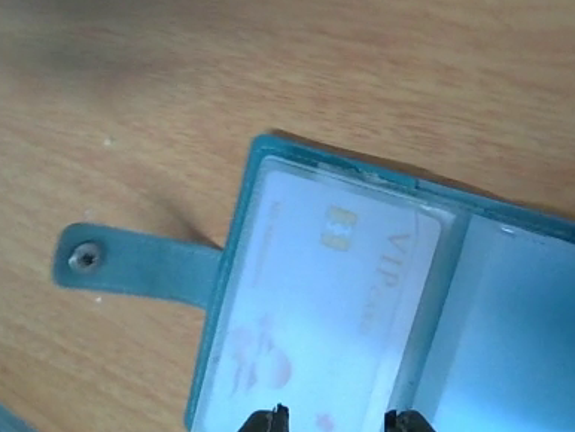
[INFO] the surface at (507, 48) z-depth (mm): 151
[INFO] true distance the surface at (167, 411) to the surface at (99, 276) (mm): 58
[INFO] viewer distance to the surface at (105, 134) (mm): 233
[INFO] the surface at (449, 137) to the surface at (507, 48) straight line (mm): 27
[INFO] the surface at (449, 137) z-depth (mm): 159
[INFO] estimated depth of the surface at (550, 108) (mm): 145
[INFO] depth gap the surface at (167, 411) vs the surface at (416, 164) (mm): 48
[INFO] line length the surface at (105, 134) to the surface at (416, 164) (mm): 128
